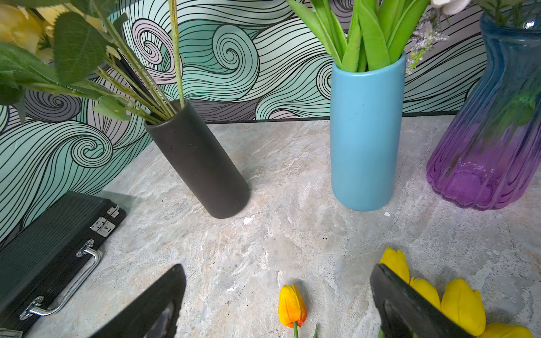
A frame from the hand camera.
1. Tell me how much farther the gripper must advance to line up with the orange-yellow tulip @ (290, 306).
In the gripper's forward direction, the gap from the tips to the orange-yellow tulip @ (290, 306) measures 3.1 inches.
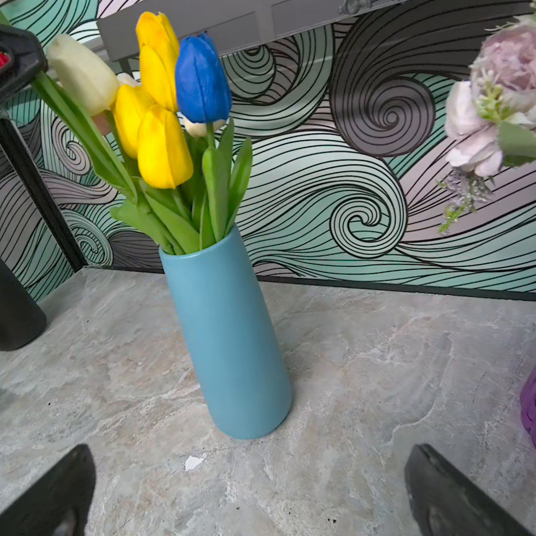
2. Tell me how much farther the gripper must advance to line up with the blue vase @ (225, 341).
In the gripper's forward direction, the gap from the tips to the blue vase @ (225, 341) measures 6.8 inches.
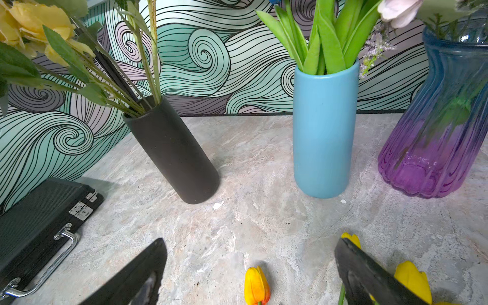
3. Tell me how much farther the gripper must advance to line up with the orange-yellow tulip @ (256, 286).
In the gripper's forward direction, the gap from the tips to the orange-yellow tulip @ (256, 286) measures 2.7 inches.
